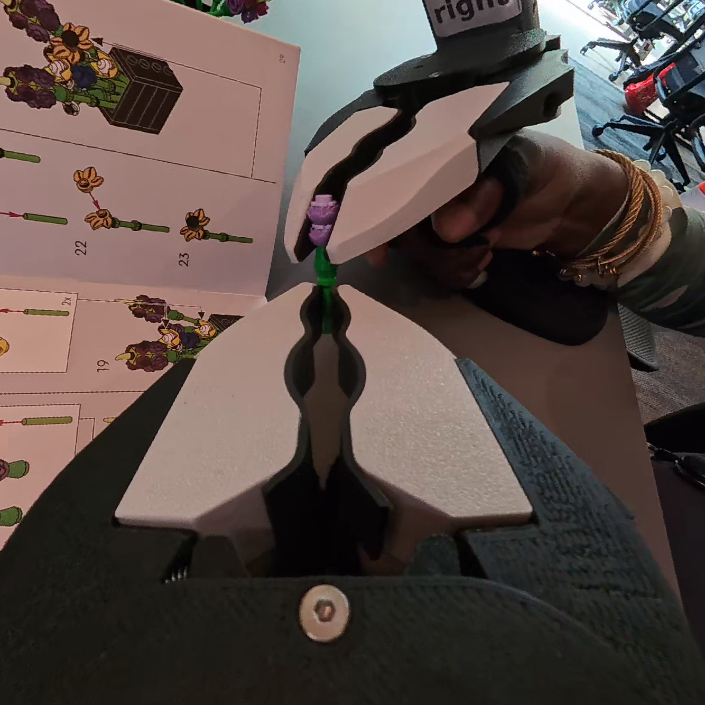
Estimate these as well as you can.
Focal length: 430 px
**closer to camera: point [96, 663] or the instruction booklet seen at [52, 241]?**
Point [96, 663].

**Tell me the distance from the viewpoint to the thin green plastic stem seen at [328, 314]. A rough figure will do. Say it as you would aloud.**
One hundred twenty-seven millimetres.

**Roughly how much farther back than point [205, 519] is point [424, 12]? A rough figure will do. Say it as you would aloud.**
Four hundred ten millimetres.

